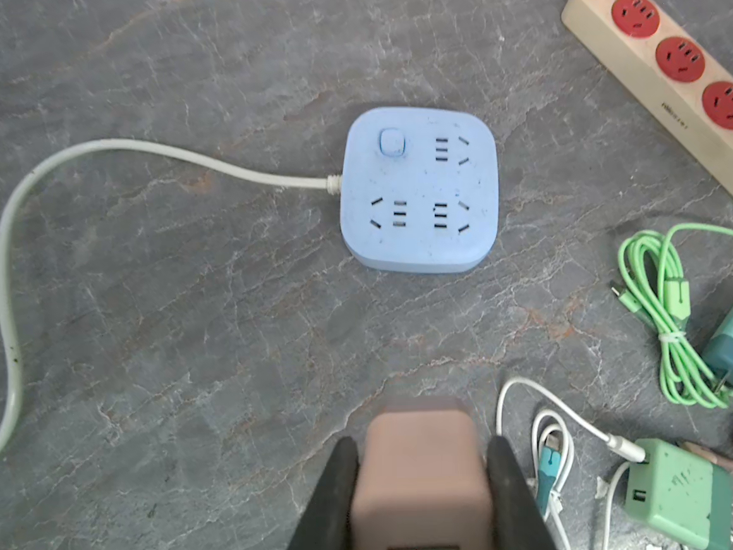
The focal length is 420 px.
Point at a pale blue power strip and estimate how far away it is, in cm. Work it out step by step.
Location: (419, 174)
Endpoints: (416, 272), (423, 108)
Size in pixels = √((423 − 416)² + (272 − 108)²) = 164 px
Physical size ≈ 9.9 cm
Depth = focal length × physical size / size in pixels = 420 × 9.9 / 164 = 25.4 cm
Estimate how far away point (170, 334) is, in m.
0.25
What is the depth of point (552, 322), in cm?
27.0
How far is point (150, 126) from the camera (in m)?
0.29
